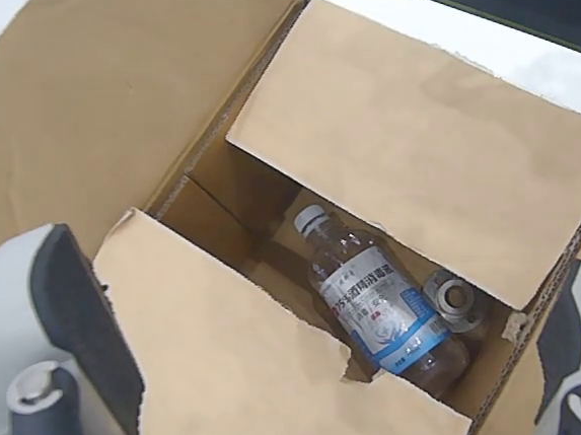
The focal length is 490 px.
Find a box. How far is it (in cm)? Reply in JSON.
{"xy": [168, 96], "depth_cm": 31.1}
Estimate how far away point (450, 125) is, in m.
0.300
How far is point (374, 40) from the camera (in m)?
0.324
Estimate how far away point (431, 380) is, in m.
0.351
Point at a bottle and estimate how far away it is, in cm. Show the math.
Location: (393, 327)
Opposite edges: (303, 209), (444, 391)
Span in pixels = sqrt((444 - 303)**2 + (391 - 209)**2) = 230 px
True span ~ 18.3 cm
Depth = focal length * true span / span in pixels = 490 * 18.3 / 230 = 39.0 cm
